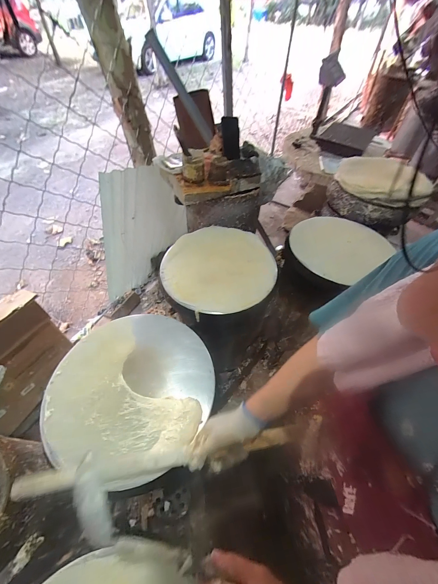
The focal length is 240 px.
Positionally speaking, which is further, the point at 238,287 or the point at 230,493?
the point at 230,493

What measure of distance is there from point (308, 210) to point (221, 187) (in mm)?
1373

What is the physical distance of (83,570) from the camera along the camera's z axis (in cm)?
38.5

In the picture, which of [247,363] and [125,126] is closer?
[247,363]

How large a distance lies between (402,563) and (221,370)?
3.065 feet

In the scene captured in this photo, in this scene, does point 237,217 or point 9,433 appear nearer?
point 237,217

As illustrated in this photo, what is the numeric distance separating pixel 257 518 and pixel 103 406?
962 mm

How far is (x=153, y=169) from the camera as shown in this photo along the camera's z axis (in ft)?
3.29

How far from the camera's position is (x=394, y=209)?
105.3 centimetres

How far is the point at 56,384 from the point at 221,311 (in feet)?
1.48

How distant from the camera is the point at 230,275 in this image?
815 mm

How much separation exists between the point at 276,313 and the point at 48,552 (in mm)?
1088

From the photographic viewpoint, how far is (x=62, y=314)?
68.52 inches

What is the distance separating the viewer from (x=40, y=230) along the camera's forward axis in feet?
7.67

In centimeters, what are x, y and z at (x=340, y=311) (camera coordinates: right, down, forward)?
(19.7, 3.2, 38.9)

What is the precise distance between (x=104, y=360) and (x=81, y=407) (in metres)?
0.11

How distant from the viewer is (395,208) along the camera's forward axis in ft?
3.45

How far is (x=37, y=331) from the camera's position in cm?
128.2

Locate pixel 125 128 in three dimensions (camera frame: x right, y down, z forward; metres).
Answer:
(-0.552, -0.968, 1.422)

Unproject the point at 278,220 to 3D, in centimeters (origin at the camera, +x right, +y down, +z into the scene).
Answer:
(57.0, -68.2, 230.9)

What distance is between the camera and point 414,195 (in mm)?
1019

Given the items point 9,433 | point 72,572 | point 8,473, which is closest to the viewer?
point 72,572

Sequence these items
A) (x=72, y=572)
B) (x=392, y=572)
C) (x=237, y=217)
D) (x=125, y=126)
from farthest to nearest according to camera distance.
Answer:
1. (x=125, y=126)
2. (x=237, y=217)
3. (x=72, y=572)
4. (x=392, y=572)
